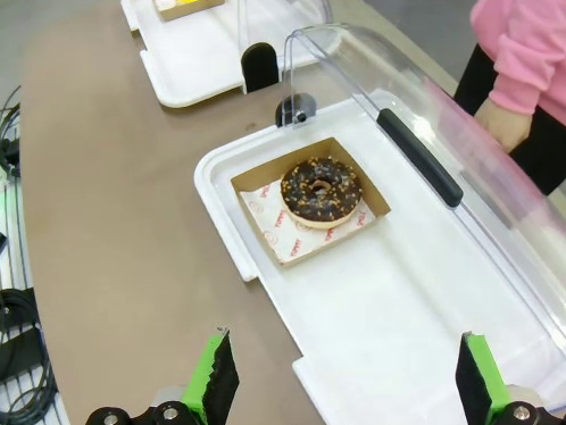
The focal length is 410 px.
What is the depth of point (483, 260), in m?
0.471
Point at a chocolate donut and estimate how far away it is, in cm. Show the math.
Location: (321, 190)
Edges: (288, 207), (356, 177)
Span in pixels = √((356 - 288)² + (207 - 177)²) = 74 px
Physical span ≈ 8.9 cm
Distance = focal length × physical span / span in pixels = 410 × 8.9 / 74 = 49.3 cm
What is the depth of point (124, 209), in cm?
48.0
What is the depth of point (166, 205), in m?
0.487
